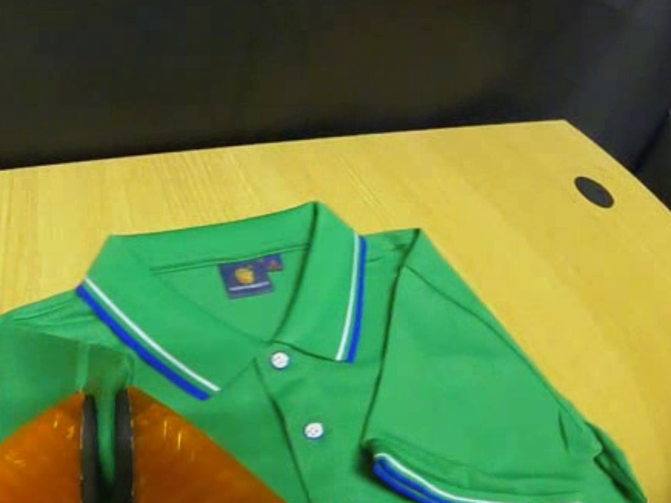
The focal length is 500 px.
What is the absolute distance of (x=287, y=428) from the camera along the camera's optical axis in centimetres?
21.0

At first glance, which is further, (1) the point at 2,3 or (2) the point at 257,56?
(2) the point at 257,56

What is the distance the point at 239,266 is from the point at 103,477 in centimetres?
19.4

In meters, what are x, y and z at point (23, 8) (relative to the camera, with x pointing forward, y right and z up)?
(0.225, -0.179, 0.175)

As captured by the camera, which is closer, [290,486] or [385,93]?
[290,486]

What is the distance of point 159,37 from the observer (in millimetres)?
288

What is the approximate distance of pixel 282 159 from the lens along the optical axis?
1.274 ft

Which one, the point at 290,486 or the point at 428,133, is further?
the point at 428,133

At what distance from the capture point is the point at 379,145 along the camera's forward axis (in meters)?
0.434

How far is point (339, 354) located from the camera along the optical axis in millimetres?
245

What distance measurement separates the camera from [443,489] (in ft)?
0.636

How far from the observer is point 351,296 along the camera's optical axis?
27.4 centimetres

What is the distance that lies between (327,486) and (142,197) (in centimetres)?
24.9

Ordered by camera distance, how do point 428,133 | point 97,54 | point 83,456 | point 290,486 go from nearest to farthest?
point 83,456 → point 290,486 → point 97,54 → point 428,133

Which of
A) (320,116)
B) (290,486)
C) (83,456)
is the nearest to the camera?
(83,456)

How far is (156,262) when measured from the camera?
26.2cm

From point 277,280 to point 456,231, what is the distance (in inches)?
5.91

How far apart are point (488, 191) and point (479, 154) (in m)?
0.067

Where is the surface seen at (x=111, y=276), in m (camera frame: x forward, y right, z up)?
(0.242, -0.117, -0.016)

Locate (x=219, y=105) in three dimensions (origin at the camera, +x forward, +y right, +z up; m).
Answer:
(0.356, -0.084, 0.127)

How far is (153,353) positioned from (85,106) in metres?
0.213

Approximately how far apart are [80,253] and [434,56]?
35.5 centimetres

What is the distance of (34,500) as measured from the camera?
74 millimetres
